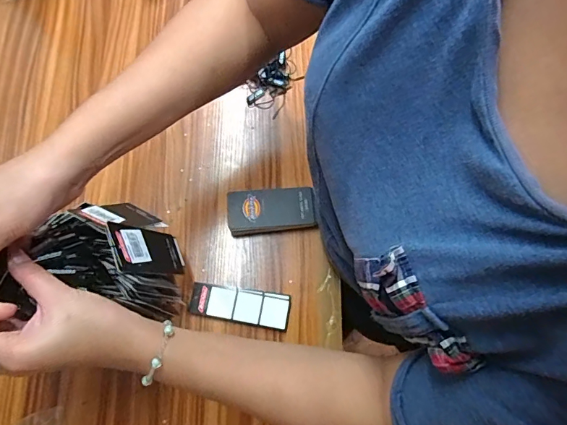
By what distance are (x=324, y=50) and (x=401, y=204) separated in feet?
0.385

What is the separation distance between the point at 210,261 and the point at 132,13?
406 millimetres

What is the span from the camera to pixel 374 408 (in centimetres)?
30.6

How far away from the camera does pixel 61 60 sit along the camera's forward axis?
1.947ft

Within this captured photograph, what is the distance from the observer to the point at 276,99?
0.594m

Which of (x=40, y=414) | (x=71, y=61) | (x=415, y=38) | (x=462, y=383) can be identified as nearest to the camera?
(x=415, y=38)

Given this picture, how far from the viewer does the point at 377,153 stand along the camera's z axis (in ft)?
0.868

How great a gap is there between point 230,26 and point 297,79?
0.272 meters

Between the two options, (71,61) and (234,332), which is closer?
(234,332)

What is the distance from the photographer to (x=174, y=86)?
0.328 meters

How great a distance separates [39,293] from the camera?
289 millimetres

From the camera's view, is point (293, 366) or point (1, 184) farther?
point (293, 366)

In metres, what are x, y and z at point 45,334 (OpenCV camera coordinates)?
(-0.163, 0.084, 0.277)

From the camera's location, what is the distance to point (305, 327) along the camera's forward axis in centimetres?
50.9

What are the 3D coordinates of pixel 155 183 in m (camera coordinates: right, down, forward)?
(-0.174, -0.040, 0.551)

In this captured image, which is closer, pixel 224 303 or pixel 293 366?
pixel 293 366

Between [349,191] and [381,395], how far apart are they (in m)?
0.156

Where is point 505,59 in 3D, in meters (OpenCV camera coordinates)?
(0.098, -0.068, 0.186)

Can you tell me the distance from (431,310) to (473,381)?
5.0cm

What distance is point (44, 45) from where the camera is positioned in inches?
23.56

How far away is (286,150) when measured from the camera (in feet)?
1.892

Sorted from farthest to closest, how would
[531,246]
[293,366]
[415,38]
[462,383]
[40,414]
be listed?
[40,414] > [293,366] > [462,383] > [415,38] > [531,246]

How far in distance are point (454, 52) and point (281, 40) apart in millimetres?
197
